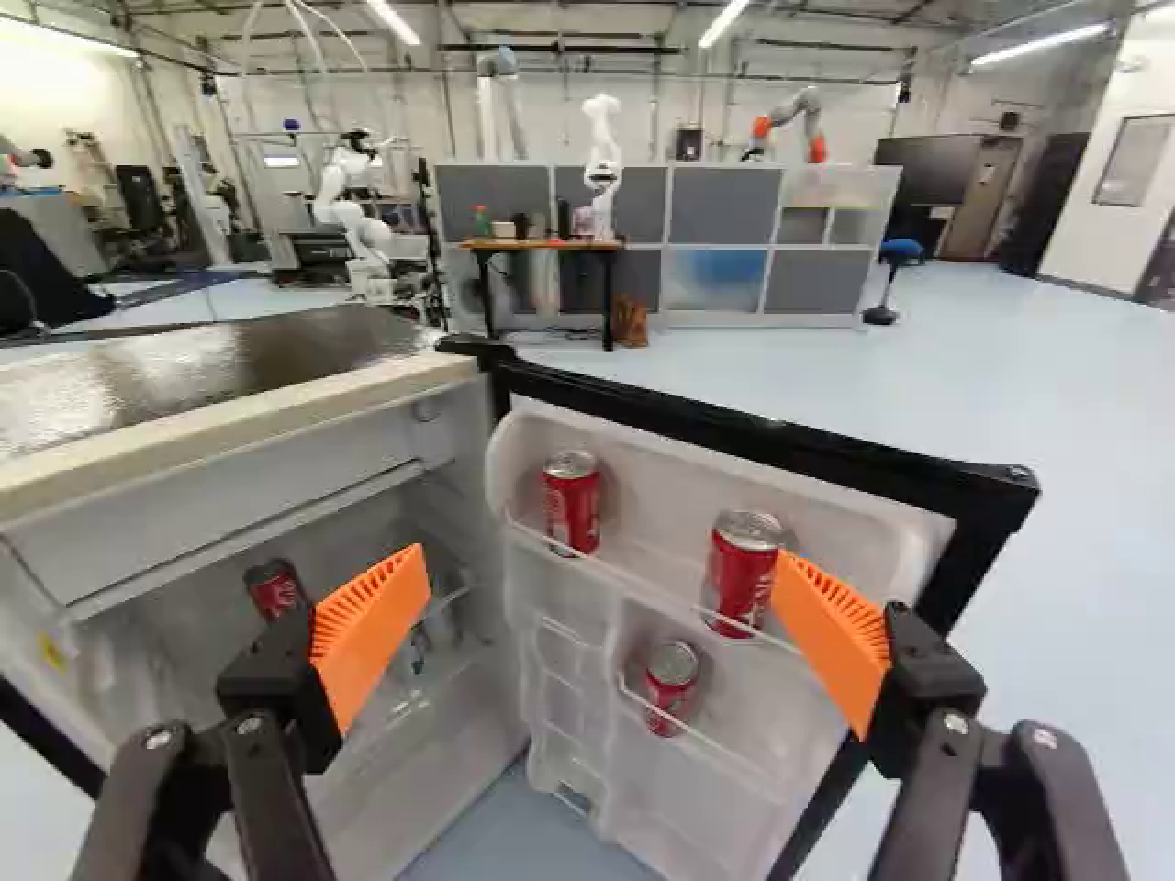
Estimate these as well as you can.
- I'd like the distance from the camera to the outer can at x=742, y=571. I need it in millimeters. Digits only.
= 352
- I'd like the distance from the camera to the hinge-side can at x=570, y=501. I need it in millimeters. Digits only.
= 424
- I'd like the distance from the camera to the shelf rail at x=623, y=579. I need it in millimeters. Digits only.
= 429
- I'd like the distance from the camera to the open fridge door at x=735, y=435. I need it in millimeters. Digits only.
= 356
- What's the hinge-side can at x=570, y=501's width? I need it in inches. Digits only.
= 2
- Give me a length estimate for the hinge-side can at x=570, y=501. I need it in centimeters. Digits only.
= 10
